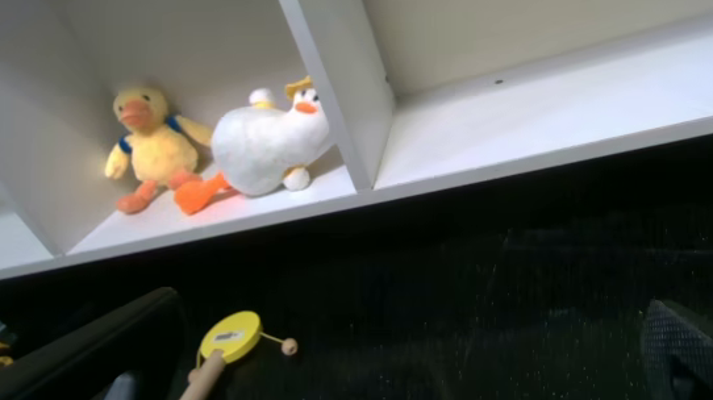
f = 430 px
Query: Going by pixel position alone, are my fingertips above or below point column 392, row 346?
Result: Above
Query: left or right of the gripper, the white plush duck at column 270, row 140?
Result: Left
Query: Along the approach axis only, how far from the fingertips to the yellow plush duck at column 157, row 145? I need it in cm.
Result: Roughly 32.6 centimeters
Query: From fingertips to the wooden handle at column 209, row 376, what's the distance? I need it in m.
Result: Roughly 0.281 meters
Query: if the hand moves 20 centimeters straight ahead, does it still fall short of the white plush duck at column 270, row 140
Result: Yes
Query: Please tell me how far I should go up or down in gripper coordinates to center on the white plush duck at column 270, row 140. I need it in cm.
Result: Down by 6.9 centimeters
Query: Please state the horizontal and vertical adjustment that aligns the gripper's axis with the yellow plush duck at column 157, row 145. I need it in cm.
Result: Left by 24.8 centimeters; down by 11.7 centimeters
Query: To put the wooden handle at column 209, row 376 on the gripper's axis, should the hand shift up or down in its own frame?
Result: Down
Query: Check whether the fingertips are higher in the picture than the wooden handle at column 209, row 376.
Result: Yes
